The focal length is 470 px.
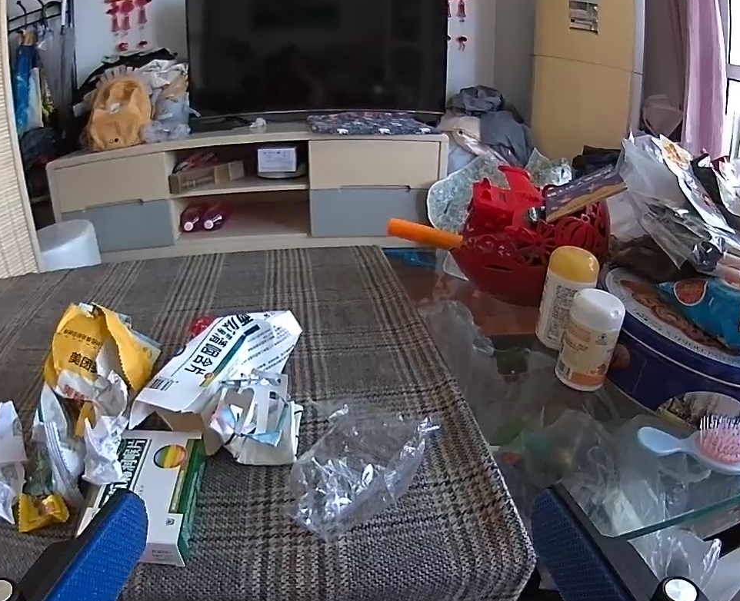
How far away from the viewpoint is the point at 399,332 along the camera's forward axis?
0.476m

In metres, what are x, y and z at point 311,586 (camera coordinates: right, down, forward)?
(-0.030, 0.155, 0.223)

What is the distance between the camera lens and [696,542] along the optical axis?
0.269m

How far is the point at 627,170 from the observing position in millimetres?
527

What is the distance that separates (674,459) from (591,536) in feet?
1.050

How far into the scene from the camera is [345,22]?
1.715 metres

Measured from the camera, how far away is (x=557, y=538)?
0.090m

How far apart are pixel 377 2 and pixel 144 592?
2054 mm

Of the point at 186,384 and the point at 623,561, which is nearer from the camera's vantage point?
the point at 623,561

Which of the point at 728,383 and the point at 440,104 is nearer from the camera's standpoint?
the point at 728,383

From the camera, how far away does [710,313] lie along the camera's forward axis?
0.360 meters

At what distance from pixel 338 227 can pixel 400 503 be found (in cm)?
146.7

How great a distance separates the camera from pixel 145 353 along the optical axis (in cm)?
35.2

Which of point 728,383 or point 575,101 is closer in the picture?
point 728,383

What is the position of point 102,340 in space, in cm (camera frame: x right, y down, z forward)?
(-20.1, 2.6, 31.6)

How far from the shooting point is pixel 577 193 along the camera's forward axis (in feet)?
1.722

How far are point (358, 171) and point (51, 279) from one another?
1168mm
